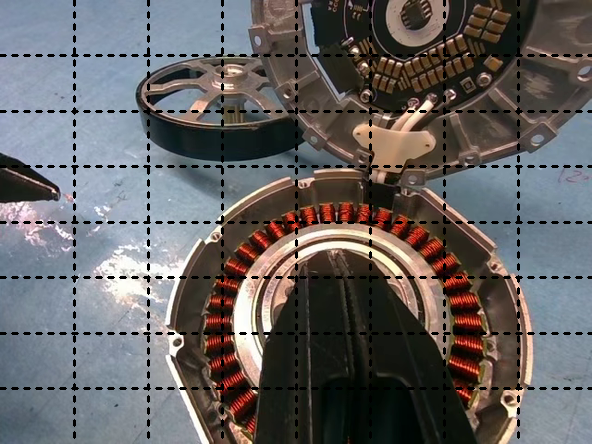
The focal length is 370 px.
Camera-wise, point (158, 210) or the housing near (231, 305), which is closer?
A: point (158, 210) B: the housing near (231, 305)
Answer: B
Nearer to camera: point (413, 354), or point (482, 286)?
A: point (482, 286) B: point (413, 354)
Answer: B
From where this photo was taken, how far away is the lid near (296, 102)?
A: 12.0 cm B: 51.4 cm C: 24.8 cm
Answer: A
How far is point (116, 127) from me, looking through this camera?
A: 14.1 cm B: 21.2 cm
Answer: B
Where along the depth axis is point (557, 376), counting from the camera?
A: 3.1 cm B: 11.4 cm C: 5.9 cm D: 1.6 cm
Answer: B
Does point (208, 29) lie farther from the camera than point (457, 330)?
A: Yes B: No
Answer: A
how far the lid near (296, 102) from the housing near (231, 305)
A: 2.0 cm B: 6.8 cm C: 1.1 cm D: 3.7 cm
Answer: B
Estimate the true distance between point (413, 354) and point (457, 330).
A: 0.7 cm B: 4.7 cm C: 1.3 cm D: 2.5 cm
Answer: B
